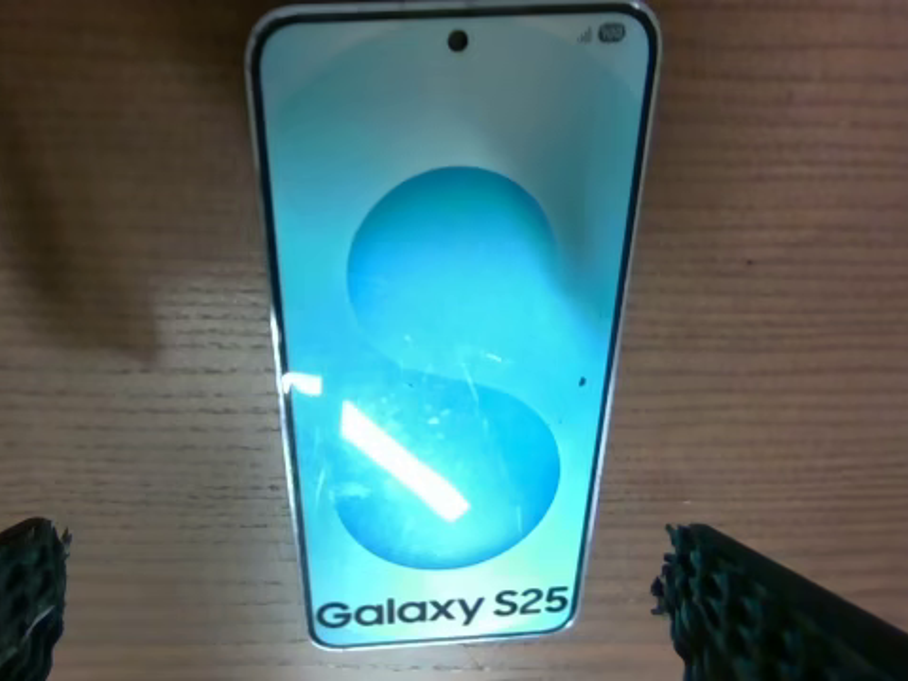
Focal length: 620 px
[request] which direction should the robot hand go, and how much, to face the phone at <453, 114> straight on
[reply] right: 1.6 cm, up: 6.1 cm
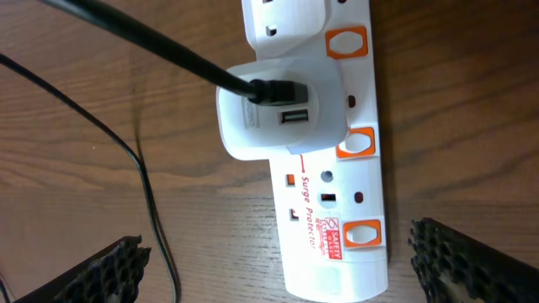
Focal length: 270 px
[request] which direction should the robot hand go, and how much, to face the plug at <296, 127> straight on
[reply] right: 1.4 cm, up: 2.8 cm
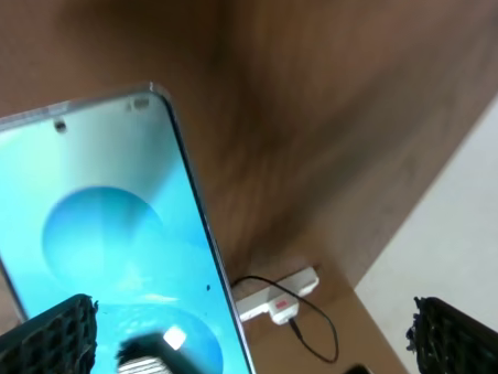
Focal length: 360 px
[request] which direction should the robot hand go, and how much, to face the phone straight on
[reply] left: 5.7 cm, up: 2.7 cm
